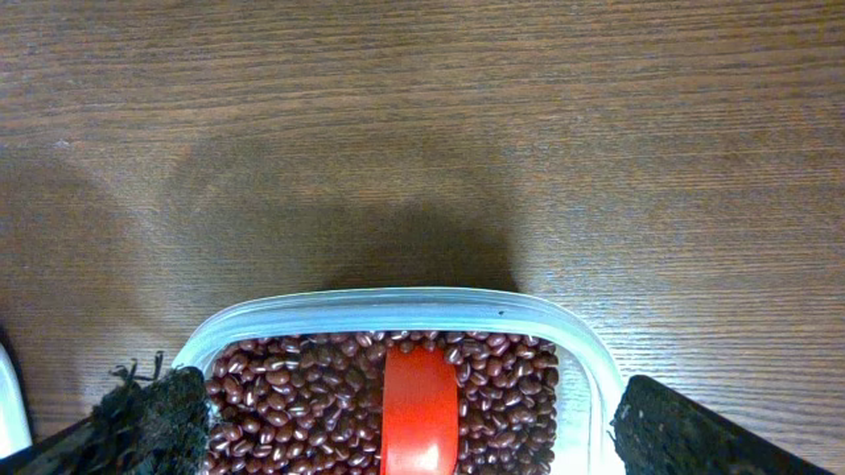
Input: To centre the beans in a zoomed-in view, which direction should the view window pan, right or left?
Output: left
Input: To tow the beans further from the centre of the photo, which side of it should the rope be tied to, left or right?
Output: left
